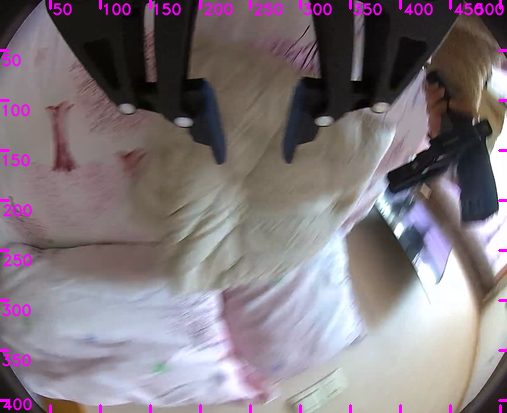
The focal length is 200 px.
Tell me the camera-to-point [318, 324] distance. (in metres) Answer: Approximately 0.400 m.
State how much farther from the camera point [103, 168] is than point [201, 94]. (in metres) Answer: Approximately 0.112 m.
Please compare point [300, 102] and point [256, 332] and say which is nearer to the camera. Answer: Point [300, 102].
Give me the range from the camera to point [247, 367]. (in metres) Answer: Approximately 0.305 m.
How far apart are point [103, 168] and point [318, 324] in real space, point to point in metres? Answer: Approximately 0.527 m.
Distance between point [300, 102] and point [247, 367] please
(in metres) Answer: Approximately 0.451 m.
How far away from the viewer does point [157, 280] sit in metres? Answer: Approximately 0.306 m.
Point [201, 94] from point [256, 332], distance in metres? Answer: Approximately 0.421 m.
